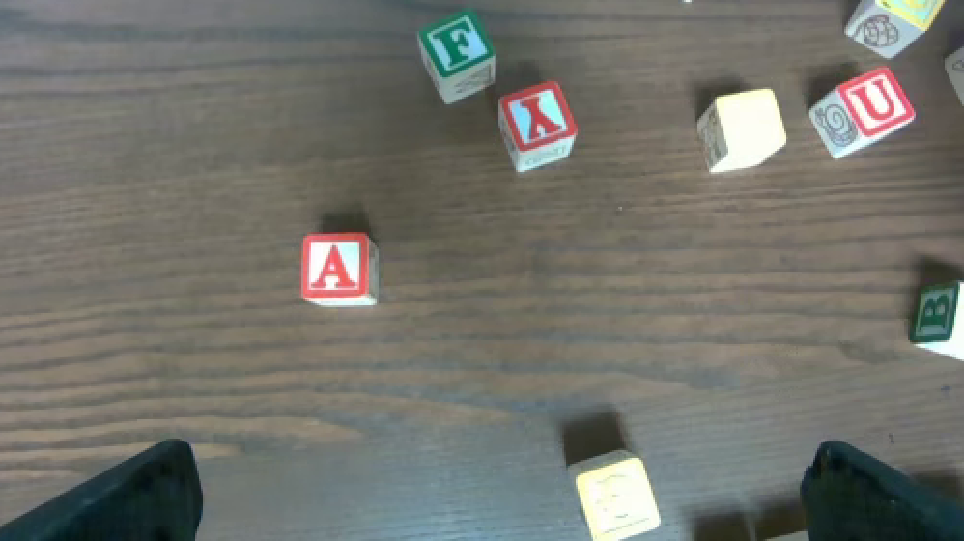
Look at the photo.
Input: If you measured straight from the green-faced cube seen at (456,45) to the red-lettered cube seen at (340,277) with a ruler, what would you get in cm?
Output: 12.6 cm
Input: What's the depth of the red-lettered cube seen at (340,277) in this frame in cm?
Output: 28.6 cm
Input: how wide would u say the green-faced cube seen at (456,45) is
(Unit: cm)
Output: 3.4 cm
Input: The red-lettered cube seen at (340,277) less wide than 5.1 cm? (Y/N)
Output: Y
